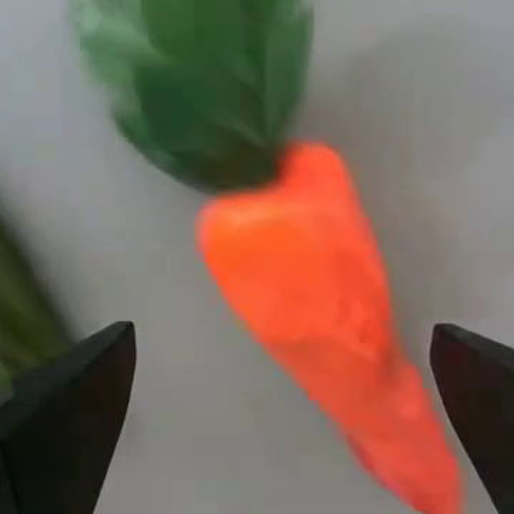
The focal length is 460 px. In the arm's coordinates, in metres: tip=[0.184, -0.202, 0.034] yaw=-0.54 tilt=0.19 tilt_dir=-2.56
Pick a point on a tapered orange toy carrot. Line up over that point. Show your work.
Tapered orange toy carrot: pixel (333, 309)
Spot straight below the gripper: (286, 327)
Error right in the picture ≈ 0.011 m
Error up in the picture ≈ 0.004 m
Picture right, in the arm's axes = (cos(yaw), sin(yaw)) = (cos(-0.54), sin(-0.54)) = (0.858, -0.514)
Picture up, in the arm's axes = (-sin(yaw), cos(yaw)) = (0.514, 0.858)
Move = error right · picture right + error up · picture up = 0.011 · (0.858, -0.514) + 0.004 · (0.514, 0.858) = (0.011, -0.002) m
Target = tip + move = (0.184, -0.202) + (0.011, -0.002) = (0.195, -0.204) m
Length of the move = √(0.011² + (-0.002)²) = 0.011 m
Already lined up (within 0.02 m)? 0.011 < 0.02, so yes
